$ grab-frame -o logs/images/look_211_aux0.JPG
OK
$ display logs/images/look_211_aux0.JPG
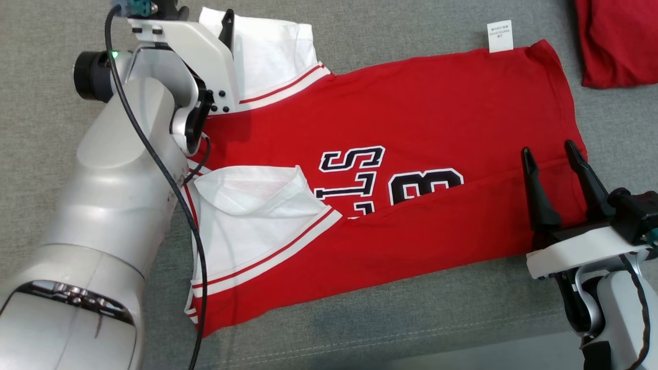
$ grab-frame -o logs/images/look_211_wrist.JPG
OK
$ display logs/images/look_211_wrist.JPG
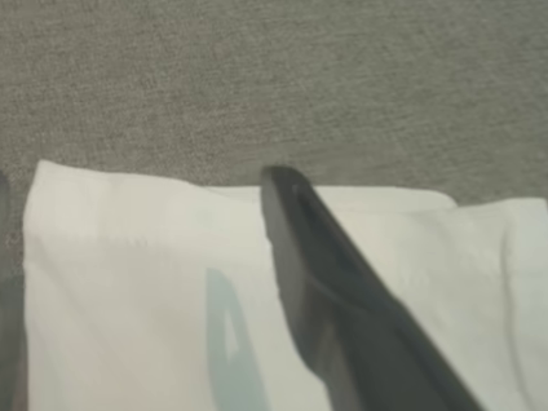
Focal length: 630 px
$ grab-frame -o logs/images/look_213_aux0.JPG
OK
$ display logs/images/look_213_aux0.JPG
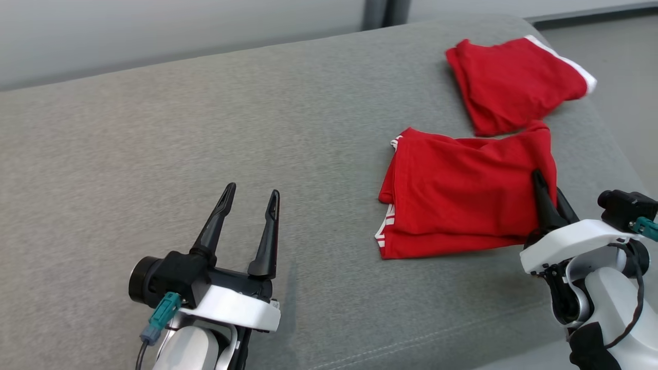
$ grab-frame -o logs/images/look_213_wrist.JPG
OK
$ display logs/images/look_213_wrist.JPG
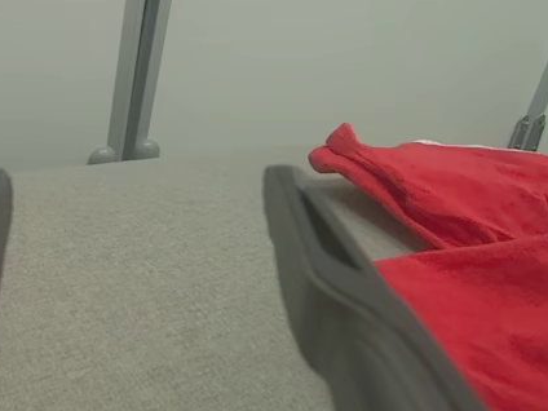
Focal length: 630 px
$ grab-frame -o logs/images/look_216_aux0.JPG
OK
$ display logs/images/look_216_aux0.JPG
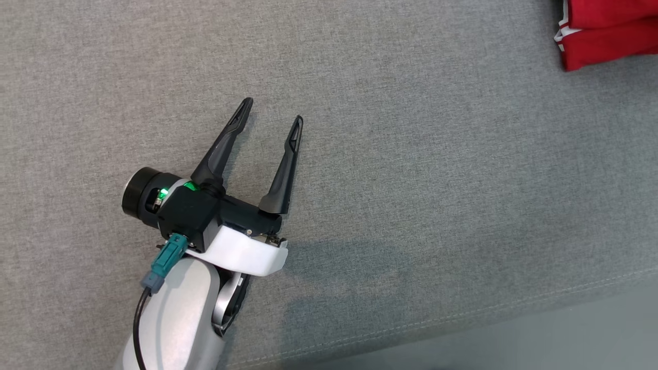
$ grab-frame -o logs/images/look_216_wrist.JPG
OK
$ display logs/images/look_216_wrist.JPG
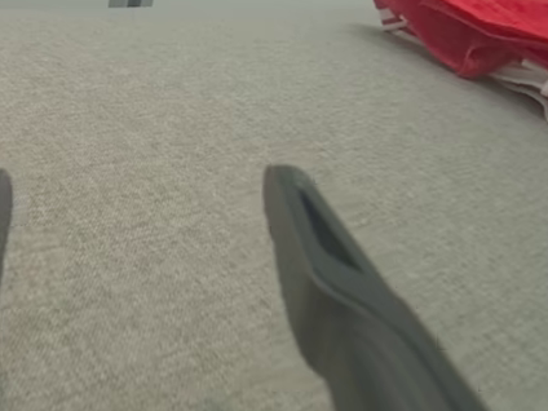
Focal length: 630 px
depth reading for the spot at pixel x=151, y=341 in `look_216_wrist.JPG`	14.4 centimeters.
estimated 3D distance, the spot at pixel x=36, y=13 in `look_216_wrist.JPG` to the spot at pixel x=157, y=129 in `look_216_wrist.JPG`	14.1 centimeters.
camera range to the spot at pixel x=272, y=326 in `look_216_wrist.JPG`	16.0 centimeters.
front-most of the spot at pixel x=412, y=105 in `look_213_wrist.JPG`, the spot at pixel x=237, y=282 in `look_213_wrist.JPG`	The spot at pixel x=237, y=282 in `look_213_wrist.JPG`.
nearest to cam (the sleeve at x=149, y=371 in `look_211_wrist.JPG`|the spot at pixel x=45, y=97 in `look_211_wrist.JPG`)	The sleeve at x=149, y=371 in `look_211_wrist.JPG`.
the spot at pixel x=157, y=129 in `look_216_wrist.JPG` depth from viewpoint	22.3 centimeters.
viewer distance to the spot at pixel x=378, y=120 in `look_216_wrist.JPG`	29.1 centimeters.
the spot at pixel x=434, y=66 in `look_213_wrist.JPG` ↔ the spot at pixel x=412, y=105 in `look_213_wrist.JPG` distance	7.9 centimeters.
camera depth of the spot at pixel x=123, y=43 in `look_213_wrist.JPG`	78.3 centimeters.
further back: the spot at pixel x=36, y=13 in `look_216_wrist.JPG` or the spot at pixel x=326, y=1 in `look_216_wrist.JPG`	The spot at pixel x=326, y=1 in `look_216_wrist.JPG`.
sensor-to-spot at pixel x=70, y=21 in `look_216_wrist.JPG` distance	31.2 centimeters.
